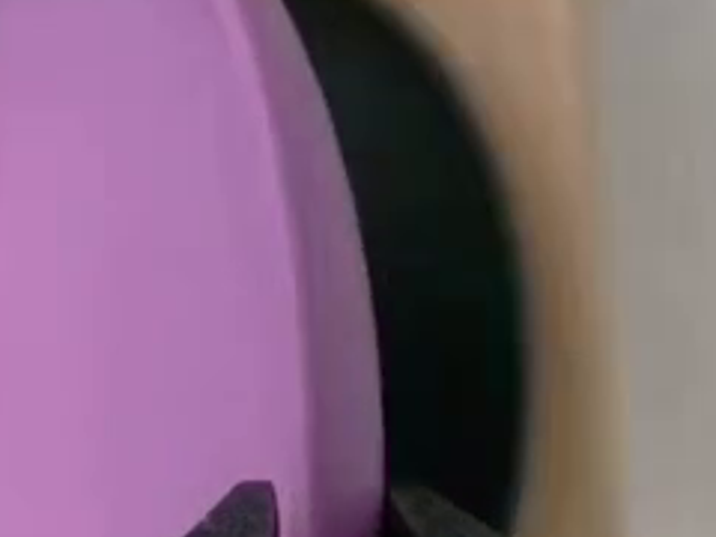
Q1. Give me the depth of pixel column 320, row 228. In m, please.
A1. about 0.096 m

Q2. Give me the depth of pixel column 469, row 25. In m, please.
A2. about 0.188 m

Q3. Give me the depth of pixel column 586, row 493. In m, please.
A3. about 0.165 m

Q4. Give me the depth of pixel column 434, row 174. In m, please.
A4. about 0.185 m

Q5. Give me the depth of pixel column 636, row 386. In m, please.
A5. about 0.308 m

